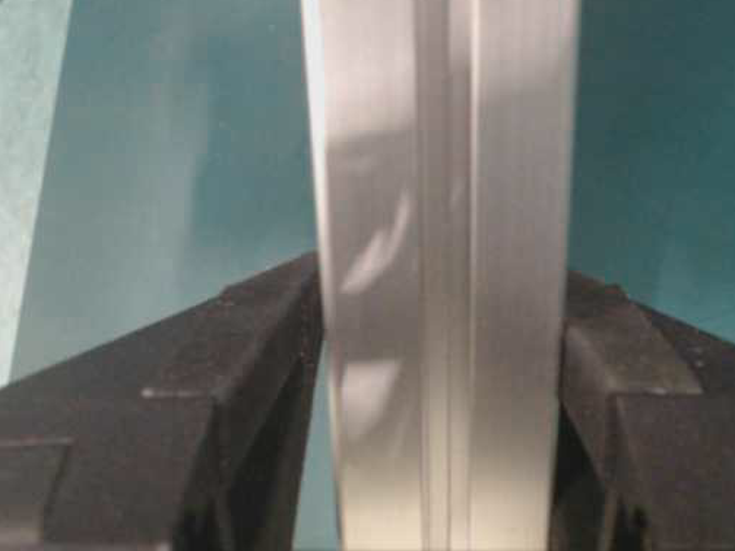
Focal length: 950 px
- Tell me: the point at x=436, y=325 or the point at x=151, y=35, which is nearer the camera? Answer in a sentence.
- The nearer one is the point at x=436, y=325.
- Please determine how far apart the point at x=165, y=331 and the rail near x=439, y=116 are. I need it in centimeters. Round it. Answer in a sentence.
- That's roughly 4 centimetres.
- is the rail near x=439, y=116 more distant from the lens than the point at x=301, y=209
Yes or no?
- No
